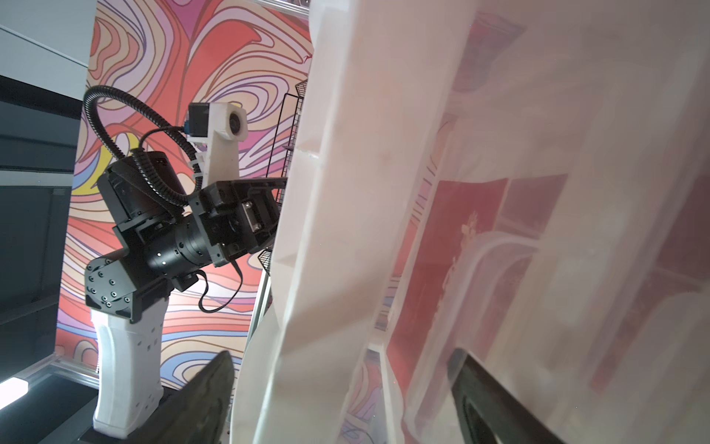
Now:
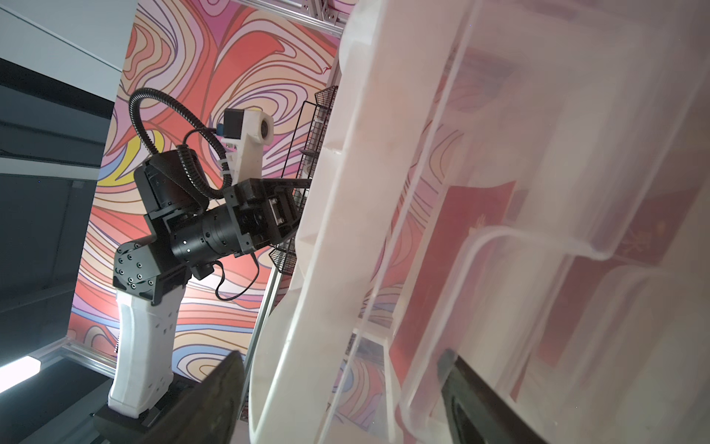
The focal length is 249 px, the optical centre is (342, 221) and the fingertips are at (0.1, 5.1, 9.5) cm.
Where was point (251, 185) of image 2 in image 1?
[218, 190]
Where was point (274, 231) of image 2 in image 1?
[250, 238]
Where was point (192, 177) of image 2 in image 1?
[153, 183]
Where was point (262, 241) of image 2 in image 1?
[238, 250]
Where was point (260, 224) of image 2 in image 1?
[236, 230]
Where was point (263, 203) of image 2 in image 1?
[236, 208]
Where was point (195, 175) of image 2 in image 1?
[156, 181]
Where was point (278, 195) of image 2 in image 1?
[253, 197]
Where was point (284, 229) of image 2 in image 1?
[262, 235]
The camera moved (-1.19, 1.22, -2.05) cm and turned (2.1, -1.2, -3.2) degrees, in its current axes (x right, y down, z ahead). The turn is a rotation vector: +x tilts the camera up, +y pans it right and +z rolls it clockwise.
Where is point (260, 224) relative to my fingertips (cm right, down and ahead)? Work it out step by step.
Match in image 1: (236, 230)
Lens distortion: small
Without the rotation = (236, 230) rotated by (-2.1, 1.2, 3.2) degrees = (241, 233)
Disparity in x = 241 - 260 = -19 px
Pixels from centre = 241 - 342 = -101 px
Depth = (focal length × move right - pixels from centre × move ahead) / disparity = (249 × (-1.19) - (-101) × (-2.05)) / (-19) = (-296.31 - 207.05) / (-19) = -503.36 / (-19) = 26.5 cm
Right of the camera = (x - centre x) × depth / focal length = (260 - 342) × 26.5 / 249 = -8.7 cm
Down from the camera = (y - centre y) × depth / focal length = (224 - 221) × 26.5 / 249 = 0.3 cm
Offset = (right, down, depth) - fingertips = (-8.7, 0.3, 26.5) - (0.1, 5.1, 9.5) = (-8.8, -4.8, 17.0) cm
If I closed now, would that point be between the fingertips? no
